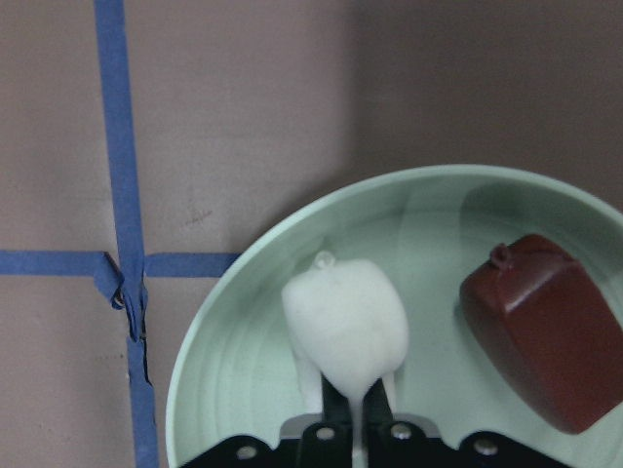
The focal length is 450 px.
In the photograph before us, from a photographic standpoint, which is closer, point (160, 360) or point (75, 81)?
point (75, 81)

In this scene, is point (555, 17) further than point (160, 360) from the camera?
No

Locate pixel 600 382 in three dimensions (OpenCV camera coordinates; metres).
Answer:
(0.091, 0.047, 0.141)

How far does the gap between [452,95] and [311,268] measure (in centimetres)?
8.2

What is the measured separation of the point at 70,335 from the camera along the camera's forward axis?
0.604ft

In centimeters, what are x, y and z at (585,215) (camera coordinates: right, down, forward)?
(9.2, -0.6, 15.2)

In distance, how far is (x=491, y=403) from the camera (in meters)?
0.189

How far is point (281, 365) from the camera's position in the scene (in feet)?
0.596

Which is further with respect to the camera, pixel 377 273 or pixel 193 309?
pixel 193 309

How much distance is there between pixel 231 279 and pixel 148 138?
0.207ft

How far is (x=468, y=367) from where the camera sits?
0.185 metres

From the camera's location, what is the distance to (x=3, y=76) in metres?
0.161

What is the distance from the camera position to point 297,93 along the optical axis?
164 mm

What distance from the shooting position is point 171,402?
0.518ft

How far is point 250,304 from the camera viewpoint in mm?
169

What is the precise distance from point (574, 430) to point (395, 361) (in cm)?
6.1

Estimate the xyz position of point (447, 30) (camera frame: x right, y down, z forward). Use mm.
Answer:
(49, -72, 161)

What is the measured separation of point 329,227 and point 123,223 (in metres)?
0.080

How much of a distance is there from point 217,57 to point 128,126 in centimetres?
4.1

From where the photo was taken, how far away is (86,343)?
0.606 feet

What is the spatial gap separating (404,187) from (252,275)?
0.060m
